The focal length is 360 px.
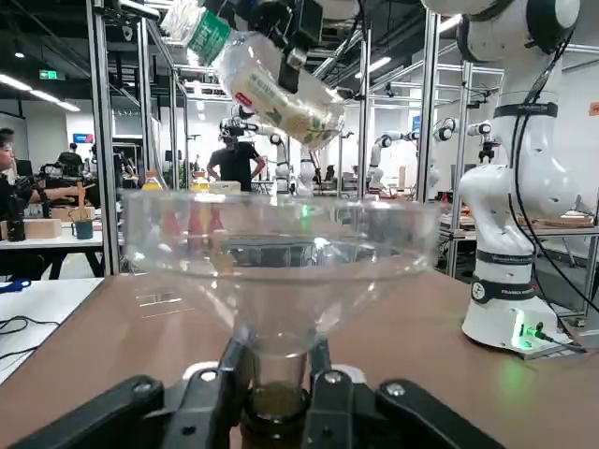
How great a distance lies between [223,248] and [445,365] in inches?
28.76

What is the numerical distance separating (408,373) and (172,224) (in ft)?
2.246

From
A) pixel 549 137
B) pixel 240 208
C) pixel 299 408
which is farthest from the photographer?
pixel 549 137

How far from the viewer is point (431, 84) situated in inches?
60.55

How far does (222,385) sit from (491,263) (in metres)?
0.784

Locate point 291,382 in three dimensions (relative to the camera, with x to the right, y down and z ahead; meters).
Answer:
(-0.003, 0.055, 0.131)

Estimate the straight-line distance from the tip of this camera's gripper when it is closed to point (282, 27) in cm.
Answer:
34.8

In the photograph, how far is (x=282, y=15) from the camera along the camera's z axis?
0.374 metres

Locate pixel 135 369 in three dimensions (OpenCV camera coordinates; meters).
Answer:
(-0.318, 0.267, 0.690)

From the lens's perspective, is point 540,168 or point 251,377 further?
point 540,168

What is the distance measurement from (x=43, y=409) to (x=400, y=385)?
0.687 meters

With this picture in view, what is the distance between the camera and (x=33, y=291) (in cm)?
111.0

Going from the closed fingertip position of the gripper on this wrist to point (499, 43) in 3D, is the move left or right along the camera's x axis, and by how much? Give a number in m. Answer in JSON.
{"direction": "right", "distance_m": 0.334}

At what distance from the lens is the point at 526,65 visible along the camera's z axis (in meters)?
0.613

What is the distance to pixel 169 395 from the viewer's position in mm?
110

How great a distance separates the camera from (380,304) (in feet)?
3.376

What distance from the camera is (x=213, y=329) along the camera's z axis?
86.1cm

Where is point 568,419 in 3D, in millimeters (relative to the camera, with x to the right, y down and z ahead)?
(415, 295, 560)

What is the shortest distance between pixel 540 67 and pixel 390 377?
60.0 centimetres

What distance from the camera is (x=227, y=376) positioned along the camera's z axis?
11.4 centimetres

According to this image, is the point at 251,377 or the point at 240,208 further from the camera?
the point at 251,377

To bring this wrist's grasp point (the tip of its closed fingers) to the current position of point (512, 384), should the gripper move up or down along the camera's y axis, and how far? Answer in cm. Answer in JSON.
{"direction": "down", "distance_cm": 22.9}

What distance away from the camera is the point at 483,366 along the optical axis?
0.708m

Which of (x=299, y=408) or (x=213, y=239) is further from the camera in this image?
(x=299, y=408)

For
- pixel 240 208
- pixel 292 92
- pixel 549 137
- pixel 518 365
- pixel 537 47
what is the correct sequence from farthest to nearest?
pixel 518 365
pixel 549 137
pixel 537 47
pixel 292 92
pixel 240 208

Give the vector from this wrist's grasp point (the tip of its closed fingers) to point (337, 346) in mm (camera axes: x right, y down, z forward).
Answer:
(87, 202, 629)

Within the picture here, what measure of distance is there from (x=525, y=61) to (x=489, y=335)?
0.538 metres
